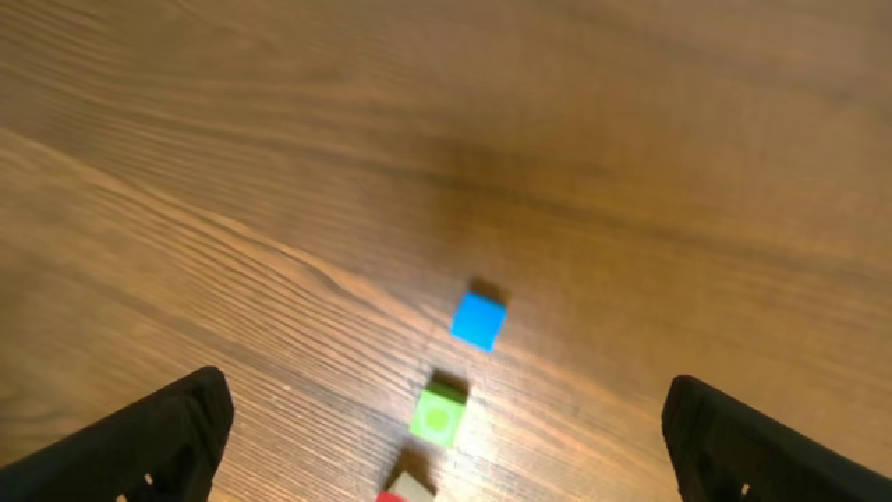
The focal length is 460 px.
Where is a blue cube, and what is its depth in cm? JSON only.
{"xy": [478, 320], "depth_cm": 26.2}
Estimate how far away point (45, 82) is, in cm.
33.2
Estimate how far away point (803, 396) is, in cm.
26.7
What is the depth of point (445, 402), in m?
0.264
